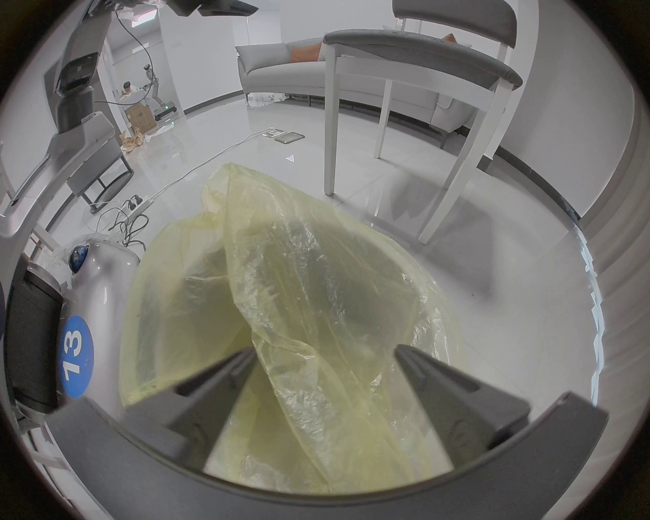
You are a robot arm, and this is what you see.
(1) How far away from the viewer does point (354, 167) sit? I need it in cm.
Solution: I'd say 67.0 cm.
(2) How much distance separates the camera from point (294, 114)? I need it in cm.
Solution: Depth: 116.1 cm.
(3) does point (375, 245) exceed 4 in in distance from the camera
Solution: Yes.
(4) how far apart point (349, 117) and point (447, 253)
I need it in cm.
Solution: Around 126.0 cm, point to point.
